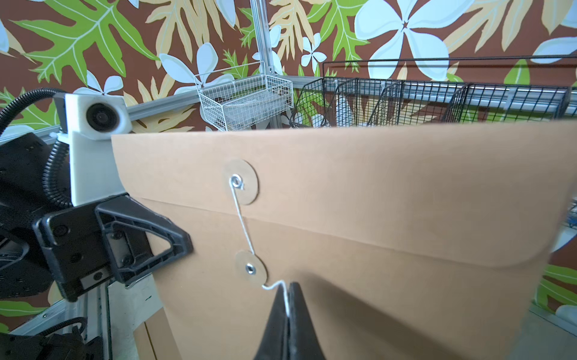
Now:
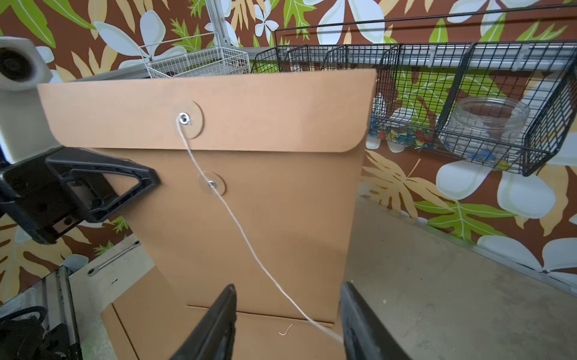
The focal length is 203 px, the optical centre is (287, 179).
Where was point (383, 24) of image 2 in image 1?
[447, 62]
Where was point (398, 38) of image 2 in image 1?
[464, 76]
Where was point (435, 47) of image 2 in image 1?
[515, 89]
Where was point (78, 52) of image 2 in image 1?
[143, 80]
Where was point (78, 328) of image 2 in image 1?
[112, 343]
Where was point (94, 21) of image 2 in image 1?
[159, 53]
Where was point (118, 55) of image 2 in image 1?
[175, 82]
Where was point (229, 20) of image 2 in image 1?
[276, 50]
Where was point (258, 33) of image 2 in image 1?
[304, 63]
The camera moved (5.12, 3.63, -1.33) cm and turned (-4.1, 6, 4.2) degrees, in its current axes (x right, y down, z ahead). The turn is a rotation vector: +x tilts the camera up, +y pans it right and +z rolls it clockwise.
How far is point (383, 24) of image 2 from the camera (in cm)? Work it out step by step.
Same point in image 1: (447, 62)
Lens distortion: small, but non-square pixels can throw off triangulation
Estimated depth ≈ 41.0 cm
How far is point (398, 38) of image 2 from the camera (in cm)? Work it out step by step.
Same point in image 1: (464, 76)
Lens distortion: small, but non-square pixels can throw off triangulation
Estimated depth ≈ 40.3 cm
